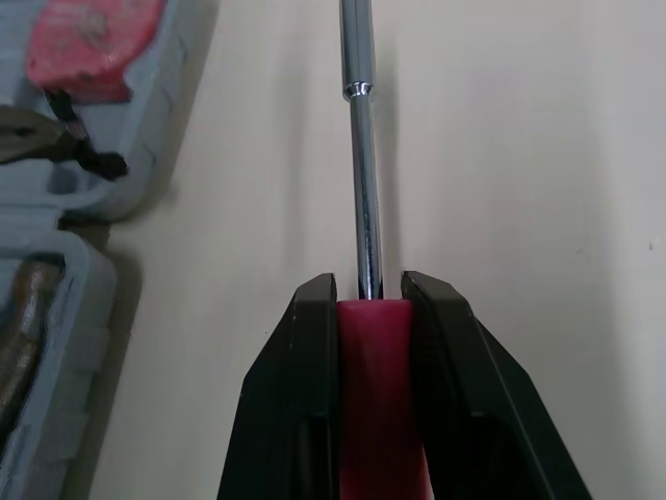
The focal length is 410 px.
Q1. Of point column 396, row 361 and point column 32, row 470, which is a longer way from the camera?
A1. Point column 32, row 470

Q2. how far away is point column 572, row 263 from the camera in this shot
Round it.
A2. 4 inches

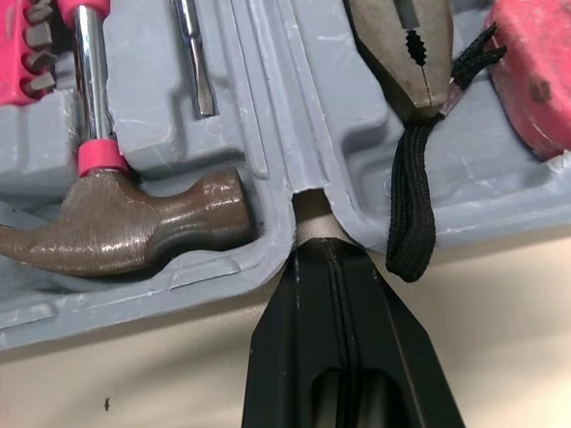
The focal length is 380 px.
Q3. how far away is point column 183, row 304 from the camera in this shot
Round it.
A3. 3 inches

